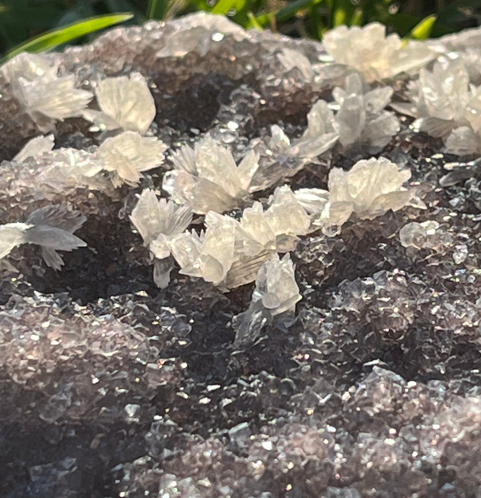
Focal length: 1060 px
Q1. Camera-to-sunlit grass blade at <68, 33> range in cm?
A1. 30.5

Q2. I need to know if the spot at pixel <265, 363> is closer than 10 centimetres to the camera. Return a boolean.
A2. false

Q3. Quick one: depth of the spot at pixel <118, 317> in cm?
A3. 20.4

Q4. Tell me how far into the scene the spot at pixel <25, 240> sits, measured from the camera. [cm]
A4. 20.8

